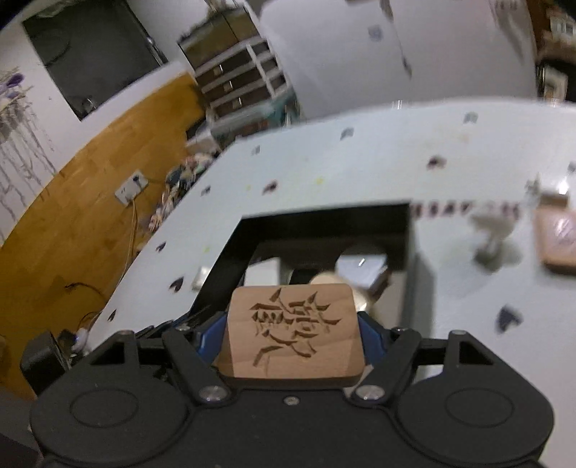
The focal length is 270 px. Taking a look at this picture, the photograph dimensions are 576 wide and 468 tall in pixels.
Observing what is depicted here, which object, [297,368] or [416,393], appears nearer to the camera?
[416,393]

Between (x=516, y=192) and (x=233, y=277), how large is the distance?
0.35 meters

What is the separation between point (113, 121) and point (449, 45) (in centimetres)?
142.7

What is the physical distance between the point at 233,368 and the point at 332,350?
1.71 inches

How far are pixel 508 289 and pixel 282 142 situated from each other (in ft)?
1.80

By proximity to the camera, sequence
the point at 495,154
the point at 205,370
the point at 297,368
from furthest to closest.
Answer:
the point at 495,154
the point at 297,368
the point at 205,370

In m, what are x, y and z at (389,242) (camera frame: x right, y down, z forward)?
(0.095, -0.007, 0.256)

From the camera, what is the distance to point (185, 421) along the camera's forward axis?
0.04 m

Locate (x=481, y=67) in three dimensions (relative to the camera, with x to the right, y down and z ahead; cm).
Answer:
(71.6, -69.4, 65.3)

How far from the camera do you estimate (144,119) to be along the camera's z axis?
102.6cm

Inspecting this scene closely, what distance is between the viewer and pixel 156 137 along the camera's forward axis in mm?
1095

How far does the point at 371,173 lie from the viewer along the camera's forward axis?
1.234 ft

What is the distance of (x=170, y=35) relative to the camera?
975mm

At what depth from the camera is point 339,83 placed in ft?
3.28

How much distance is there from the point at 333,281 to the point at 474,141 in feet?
1.07

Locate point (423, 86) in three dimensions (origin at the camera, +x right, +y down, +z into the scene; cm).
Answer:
(52.3, -65.9, 84.8)

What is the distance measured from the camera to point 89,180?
0.85 metres

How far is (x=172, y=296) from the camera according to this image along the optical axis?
0.39m

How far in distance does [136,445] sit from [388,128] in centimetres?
53.0

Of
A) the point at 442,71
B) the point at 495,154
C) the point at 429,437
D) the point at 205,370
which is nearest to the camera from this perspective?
the point at 429,437

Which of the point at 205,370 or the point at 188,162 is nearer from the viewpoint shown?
the point at 205,370

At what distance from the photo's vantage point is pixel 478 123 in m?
0.34

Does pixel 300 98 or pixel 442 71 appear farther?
pixel 300 98
